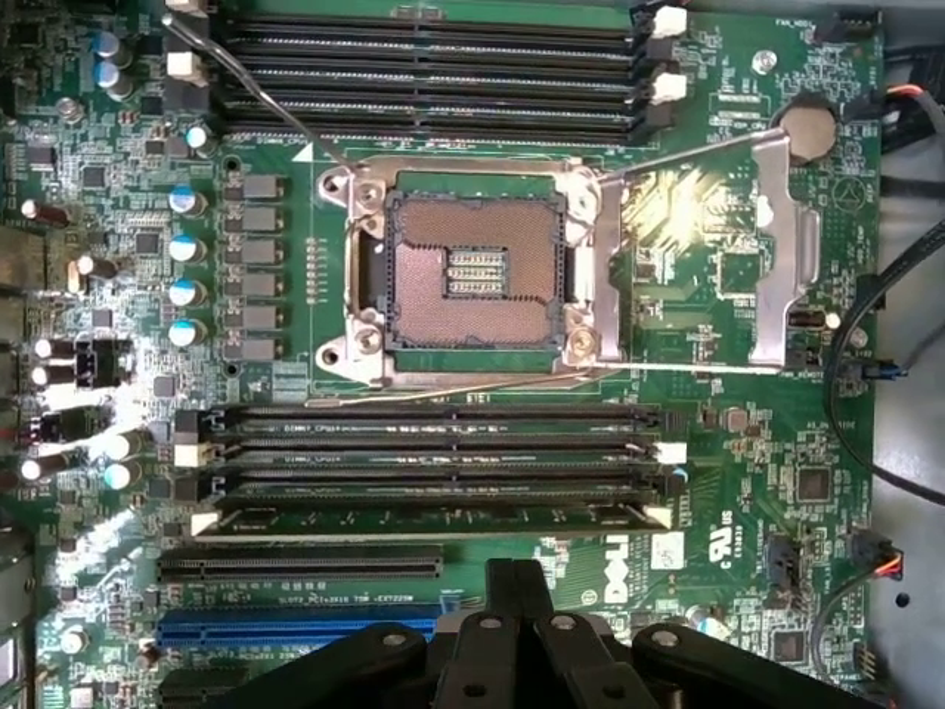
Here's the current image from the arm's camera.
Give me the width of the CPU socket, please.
58 mm
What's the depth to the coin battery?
196 mm
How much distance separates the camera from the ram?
182 mm
